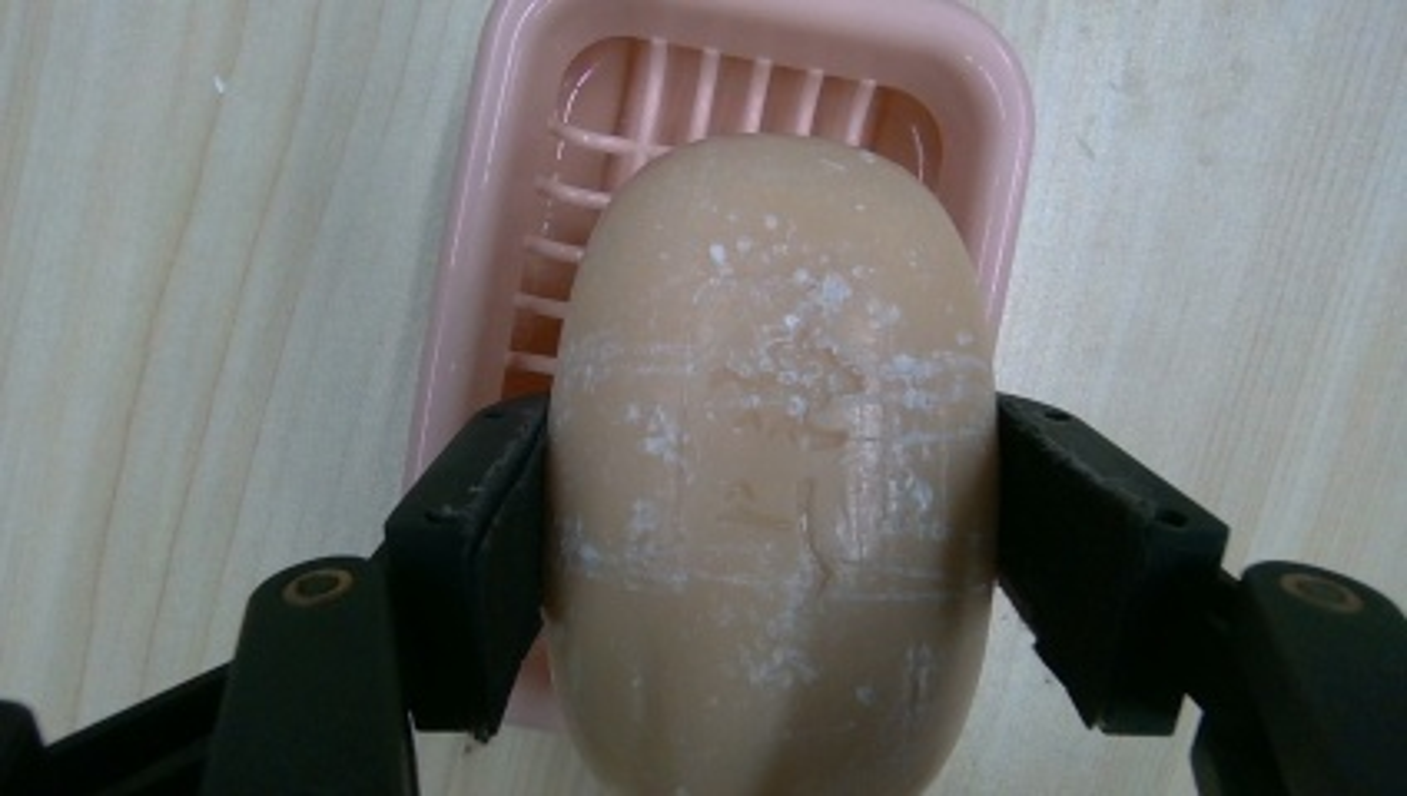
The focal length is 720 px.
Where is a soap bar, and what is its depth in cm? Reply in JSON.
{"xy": [774, 419], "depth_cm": 7.5}
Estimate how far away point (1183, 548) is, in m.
0.065
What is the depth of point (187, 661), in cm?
14.4
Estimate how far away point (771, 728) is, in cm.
7.3
